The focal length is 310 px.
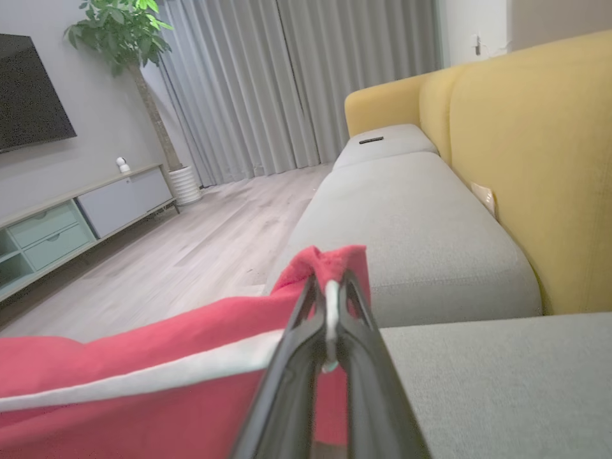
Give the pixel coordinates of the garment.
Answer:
(111, 376)

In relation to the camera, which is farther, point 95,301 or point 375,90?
point 375,90

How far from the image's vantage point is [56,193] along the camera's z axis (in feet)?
7.975

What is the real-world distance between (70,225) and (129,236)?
0.706 meters

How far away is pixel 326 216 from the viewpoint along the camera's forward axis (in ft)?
3.028

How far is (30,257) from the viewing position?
1896 millimetres

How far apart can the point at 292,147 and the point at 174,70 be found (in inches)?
61.33

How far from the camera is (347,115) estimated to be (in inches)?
108.83

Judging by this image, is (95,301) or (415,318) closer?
(415,318)

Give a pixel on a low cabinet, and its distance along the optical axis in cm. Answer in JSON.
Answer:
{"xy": [48, 223], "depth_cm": 202.2}

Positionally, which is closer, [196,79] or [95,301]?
[95,301]

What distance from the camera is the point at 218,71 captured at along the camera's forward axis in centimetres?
364.8

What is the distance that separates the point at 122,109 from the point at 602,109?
3.612 metres

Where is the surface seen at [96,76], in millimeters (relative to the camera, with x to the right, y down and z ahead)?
(-1827, -1338, 2932)

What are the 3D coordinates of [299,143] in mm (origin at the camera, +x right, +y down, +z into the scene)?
(-71, -990, 3757)

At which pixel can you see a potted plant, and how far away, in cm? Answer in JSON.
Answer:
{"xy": [131, 39], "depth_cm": 297.4}

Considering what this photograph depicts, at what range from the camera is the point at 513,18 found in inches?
52.39

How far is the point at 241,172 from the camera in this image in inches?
159.35

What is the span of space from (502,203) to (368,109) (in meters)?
2.130

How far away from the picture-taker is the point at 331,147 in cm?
368.6
